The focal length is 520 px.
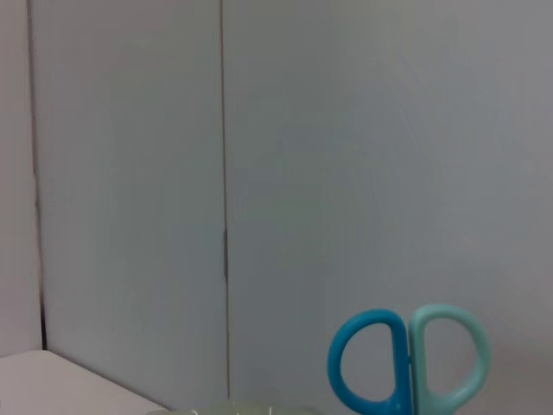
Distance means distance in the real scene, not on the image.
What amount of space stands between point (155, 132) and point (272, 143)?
0.563 ft

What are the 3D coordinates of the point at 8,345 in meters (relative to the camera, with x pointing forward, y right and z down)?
(0.745, -0.386, 0.193)

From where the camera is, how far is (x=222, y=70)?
488 millimetres

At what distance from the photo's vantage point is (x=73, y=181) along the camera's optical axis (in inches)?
27.16

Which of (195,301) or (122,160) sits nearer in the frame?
(195,301)

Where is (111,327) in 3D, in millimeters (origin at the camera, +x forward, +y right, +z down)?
(652, -212, 146)

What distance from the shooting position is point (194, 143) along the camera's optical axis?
51.9 centimetres

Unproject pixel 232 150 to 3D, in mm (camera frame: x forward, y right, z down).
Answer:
(484, -46, -54)

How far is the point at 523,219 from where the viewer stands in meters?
0.316

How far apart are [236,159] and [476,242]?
231 millimetres

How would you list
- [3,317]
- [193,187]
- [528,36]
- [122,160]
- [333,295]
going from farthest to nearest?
[3,317] > [122,160] > [193,187] > [333,295] > [528,36]

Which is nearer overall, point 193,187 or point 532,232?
point 532,232

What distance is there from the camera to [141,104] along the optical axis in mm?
576

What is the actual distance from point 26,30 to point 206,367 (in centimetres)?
53.6

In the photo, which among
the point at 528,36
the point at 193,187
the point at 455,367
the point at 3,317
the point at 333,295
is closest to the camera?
the point at 528,36

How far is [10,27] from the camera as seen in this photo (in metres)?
0.718

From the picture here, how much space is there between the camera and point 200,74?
50.7 cm

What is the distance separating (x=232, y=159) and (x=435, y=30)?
21.4 centimetres

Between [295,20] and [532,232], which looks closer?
[532,232]

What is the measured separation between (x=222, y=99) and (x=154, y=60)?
0.116m

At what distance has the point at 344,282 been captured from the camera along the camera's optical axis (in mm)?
407

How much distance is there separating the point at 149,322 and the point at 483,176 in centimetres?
40.9

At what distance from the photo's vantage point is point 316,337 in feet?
1.408
